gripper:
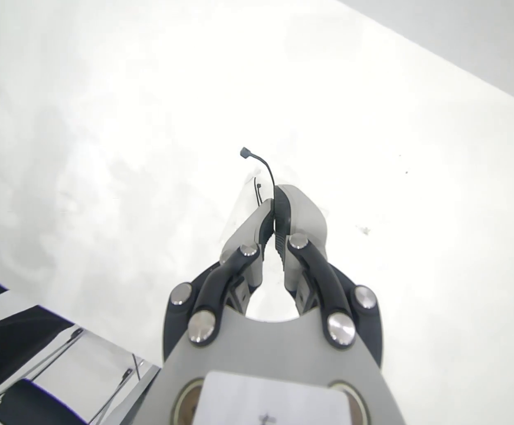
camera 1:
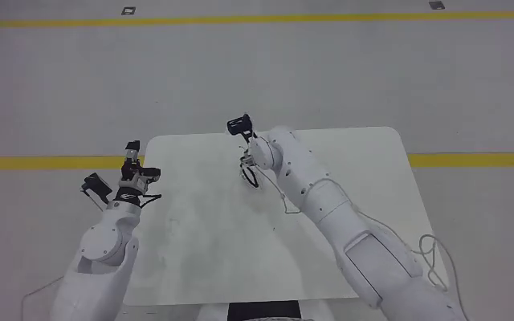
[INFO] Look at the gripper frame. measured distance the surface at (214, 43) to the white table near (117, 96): 13.3 centimeters
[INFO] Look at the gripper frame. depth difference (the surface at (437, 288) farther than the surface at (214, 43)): 3.6 centimeters
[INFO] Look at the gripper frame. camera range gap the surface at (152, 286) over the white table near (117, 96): 8.8 centimeters
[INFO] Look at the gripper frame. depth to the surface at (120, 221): 28.2 centimeters
